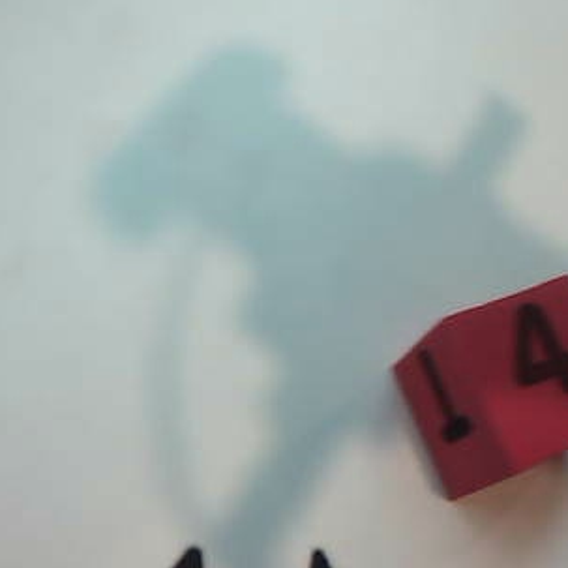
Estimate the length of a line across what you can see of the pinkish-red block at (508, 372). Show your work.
Real size ≈ 4.9 cm
Opposite edges: (479, 306), (547, 458)
Size in pixels = √((547 − 479)² + (458 − 306)²) = 167 px
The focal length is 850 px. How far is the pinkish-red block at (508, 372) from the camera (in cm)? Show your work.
Depth = focal length × real size ÷ size in pixels = 850 × 4.9 ÷ 167 = 24.9 cm
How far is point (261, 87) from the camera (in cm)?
34.2
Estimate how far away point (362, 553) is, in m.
0.27
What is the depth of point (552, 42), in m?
0.40
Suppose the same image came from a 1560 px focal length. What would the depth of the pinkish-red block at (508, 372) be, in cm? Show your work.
Depth = focal length × real size ÷ size in pixels = 1560 × 4.9 ÷ 167 = 45.8 cm
